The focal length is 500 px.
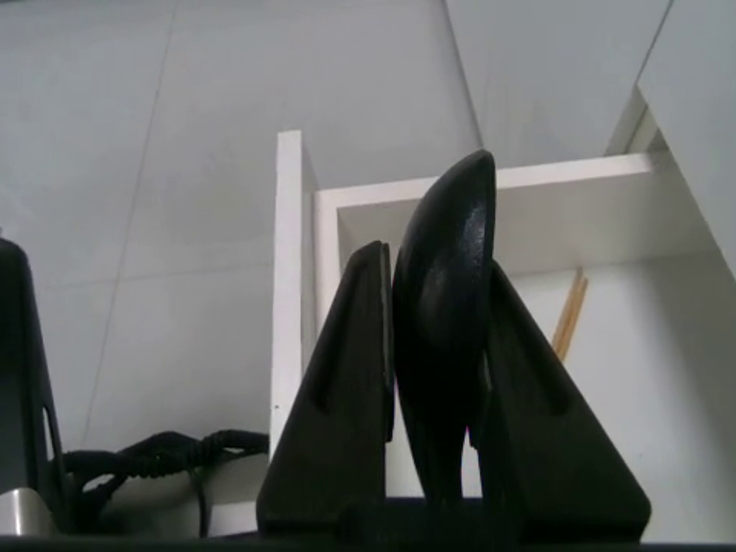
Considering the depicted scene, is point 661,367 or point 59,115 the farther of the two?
point 59,115

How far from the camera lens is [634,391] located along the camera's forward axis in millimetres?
426

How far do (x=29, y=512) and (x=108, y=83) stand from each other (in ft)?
4.416

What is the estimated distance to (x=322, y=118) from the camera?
1170 mm

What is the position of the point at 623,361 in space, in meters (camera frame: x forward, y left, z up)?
(0.440, -0.227, -0.076)

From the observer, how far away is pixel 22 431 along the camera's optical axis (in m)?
0.340

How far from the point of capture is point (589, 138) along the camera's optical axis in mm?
431

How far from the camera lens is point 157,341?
37.26 inches

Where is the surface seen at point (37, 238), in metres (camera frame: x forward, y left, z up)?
(1.131, 0.731, 0.084)

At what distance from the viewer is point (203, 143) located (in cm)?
119.5

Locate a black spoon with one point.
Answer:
[443,229]

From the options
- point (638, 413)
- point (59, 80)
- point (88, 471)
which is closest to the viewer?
point (638, 413)

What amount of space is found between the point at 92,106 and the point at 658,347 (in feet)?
4.663

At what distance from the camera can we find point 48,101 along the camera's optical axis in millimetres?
1376

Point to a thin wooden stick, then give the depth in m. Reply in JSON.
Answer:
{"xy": [566, 315], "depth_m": 0.462}

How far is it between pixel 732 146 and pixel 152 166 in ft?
3.850

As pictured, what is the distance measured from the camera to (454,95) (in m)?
1.139

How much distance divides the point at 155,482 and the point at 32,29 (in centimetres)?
161.4
